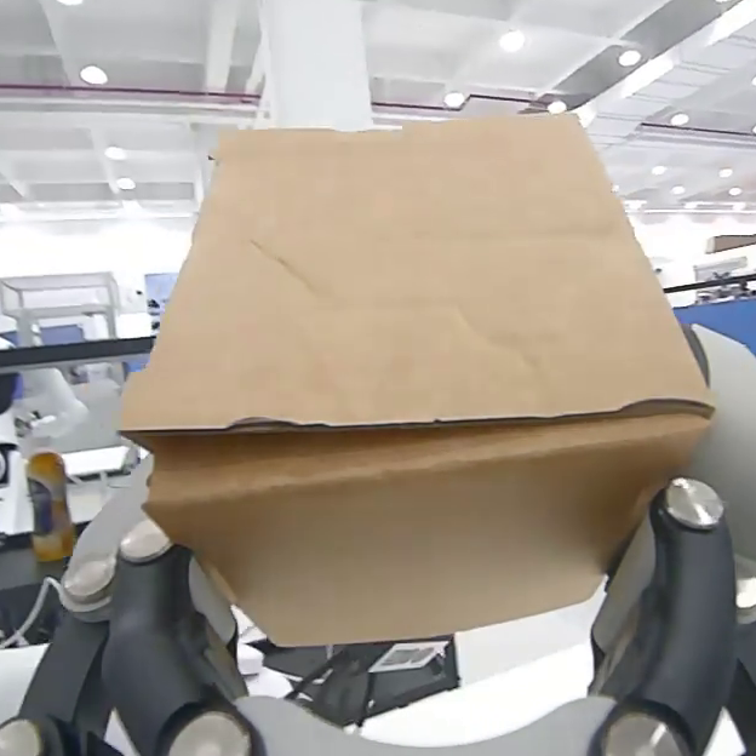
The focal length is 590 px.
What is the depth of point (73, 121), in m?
4.758
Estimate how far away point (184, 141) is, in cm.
522.8
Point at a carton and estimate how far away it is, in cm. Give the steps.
Location: (408, 324)
Edge pixels: (125, 397), (694, 362)
Apparent span = √((694 − 125)² + (397 − 362)²) = 570 px
Physical span ≈ 8.4 cm
Distance = focal length × physical span ÷ apparent span = 590 × 8.4 ÷ 570 = 8.7 cm
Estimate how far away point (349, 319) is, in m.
0.093
